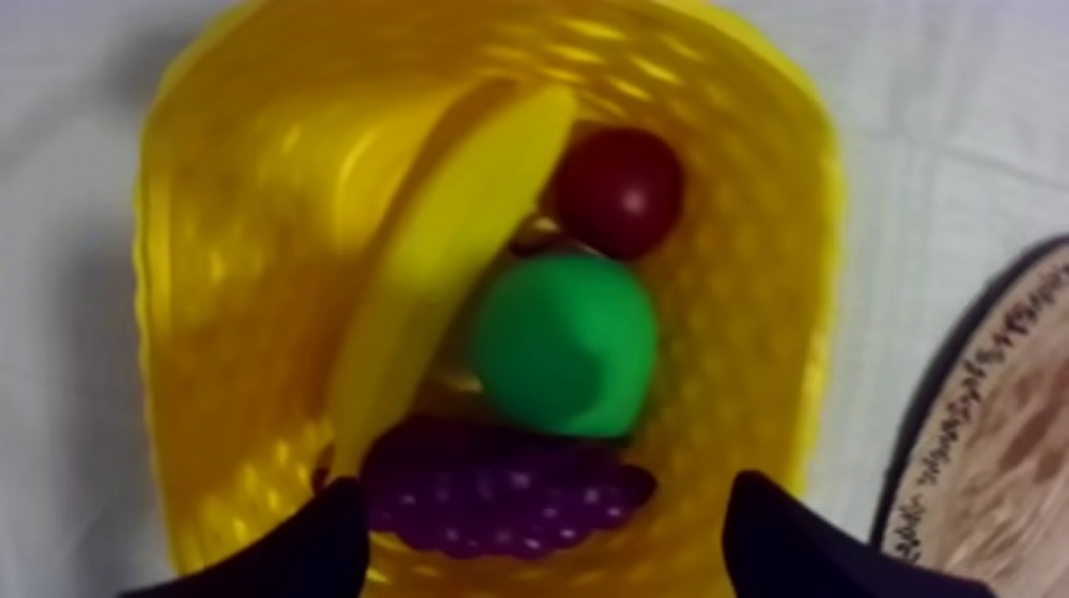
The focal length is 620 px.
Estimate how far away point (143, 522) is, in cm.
27.4
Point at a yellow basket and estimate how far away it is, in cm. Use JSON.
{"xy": [239, 318], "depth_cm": 17.8}
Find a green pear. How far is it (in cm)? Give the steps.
Pixel: (565, 347)
Opposite edges: (470, 327), (655, 358)
Size in pixels = √((655 − 470)² + (358 − 327)²) = 188 px
Physical size ≈ 6.9 cm
Depth = focal length × physical size / size in pixels = 620 × 6.9 / 188 = 22.8 cm
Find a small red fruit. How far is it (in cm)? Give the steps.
Pixel: (621, 191)
Opposite edges: (562, 161), (677, 219)
Size in pixels = √((677 − 562)² + (219 − 161)²) = 129 px
Physical size ≈ 4.7 cm
Depth = focal length × physical size / size in pixels = 620 × 4.7 / 129 = 22.6 cm
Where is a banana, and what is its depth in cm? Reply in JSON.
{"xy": [438, 255], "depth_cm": 21.9}
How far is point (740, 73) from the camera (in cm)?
15.6
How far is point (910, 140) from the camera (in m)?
0.262
